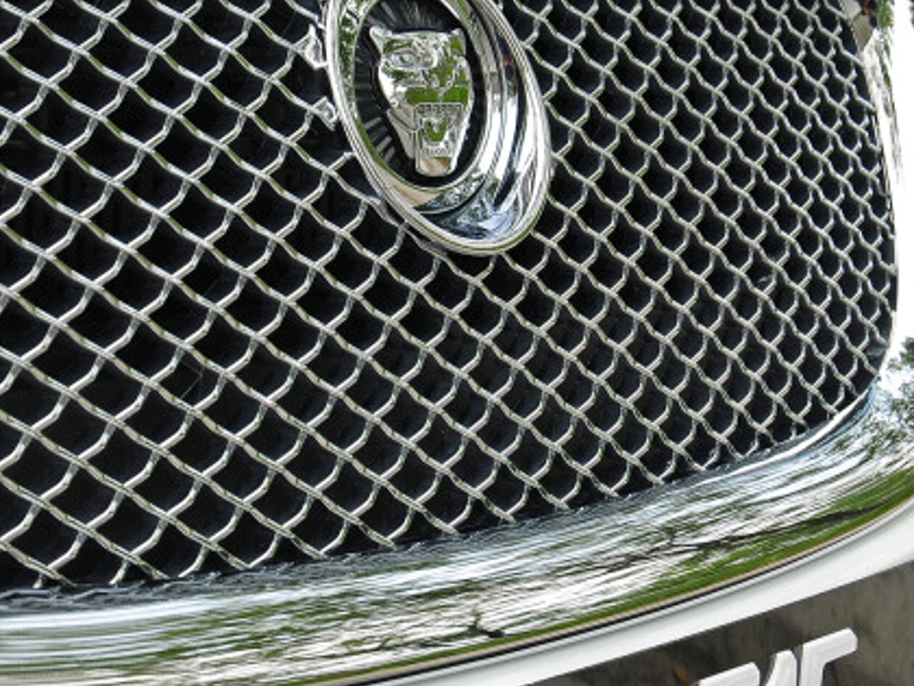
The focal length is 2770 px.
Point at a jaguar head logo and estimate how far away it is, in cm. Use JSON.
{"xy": [425, 94], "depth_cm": 103.9}
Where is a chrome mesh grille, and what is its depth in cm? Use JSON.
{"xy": [175, 197], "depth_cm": 98.8}
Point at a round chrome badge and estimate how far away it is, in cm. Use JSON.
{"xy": [436, 99], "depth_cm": 104.2}
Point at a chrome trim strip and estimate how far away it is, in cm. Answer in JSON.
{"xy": [329, 595], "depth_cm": 98.5}
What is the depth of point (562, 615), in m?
1.023
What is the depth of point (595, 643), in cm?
102.6
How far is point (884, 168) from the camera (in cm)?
124.0
